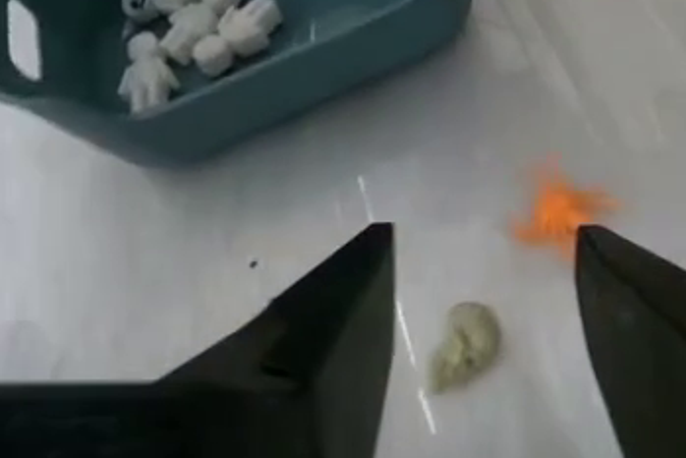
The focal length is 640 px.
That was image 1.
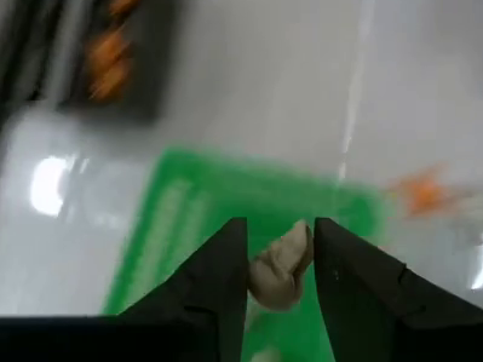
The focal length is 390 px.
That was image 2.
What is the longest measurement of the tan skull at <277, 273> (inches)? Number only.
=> 0.9
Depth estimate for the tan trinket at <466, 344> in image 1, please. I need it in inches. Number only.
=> 6.5
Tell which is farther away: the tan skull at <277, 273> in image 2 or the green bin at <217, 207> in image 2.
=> green bin
